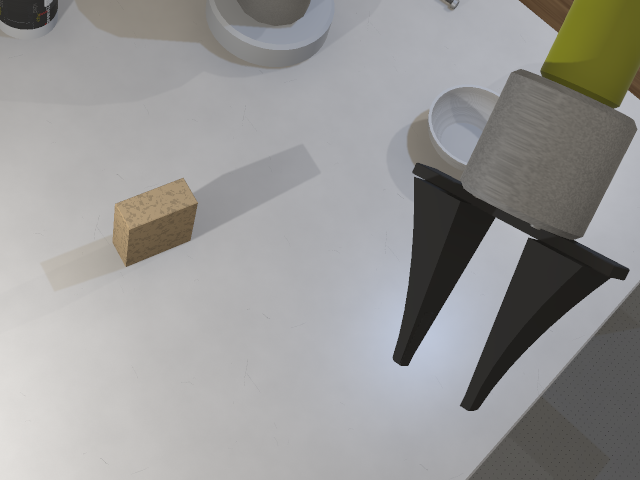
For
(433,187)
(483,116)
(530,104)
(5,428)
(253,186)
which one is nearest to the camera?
(530,104)

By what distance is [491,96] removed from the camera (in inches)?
41.73

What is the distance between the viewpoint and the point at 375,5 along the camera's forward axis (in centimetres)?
113.0

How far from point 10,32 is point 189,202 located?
277 mm

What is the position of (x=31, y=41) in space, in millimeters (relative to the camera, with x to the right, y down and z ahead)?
(-276, -190, 1021)

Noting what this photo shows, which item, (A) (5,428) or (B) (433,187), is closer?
(B) (433,187)

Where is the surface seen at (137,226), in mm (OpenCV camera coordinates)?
(-149, -11, 873)

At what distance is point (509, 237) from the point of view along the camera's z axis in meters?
1.025

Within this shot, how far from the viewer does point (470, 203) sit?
1.677 ft

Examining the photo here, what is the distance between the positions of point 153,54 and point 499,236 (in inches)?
14.97

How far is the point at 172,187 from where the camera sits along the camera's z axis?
2.939 ft

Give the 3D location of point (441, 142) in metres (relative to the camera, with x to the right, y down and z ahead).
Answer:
(0.121, -0.097, 1.057)

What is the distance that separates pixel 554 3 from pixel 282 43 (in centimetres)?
52.3

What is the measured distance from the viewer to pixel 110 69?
1024 mm

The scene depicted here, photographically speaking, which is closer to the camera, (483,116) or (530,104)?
(530,104)

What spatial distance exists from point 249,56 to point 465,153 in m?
0.234

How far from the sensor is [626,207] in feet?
3.511

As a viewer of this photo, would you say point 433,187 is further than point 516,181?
Yes

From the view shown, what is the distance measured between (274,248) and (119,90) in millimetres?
217

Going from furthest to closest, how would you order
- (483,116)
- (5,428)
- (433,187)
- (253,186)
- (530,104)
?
(483,116)
(253,186)
(5,428)
(433,187)
(530,104)

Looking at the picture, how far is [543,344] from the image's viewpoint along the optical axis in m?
0.977

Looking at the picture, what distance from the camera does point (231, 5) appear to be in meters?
1.046

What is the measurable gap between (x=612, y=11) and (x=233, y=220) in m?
0.551
